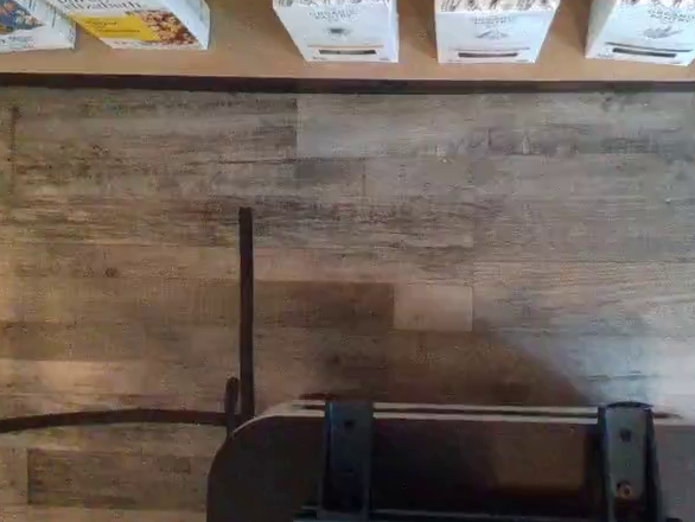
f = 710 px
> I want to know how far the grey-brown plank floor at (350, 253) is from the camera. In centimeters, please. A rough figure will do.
The camera is 99 centimeters from the grey-brown plank floor at (350, 253).
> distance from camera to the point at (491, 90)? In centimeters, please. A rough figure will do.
I'd estimate 96 centimeters.
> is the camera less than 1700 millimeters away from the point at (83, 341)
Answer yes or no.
yes
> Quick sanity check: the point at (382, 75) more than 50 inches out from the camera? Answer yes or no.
no
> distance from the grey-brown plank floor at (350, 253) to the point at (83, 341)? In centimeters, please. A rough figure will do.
About 41 centimeters.
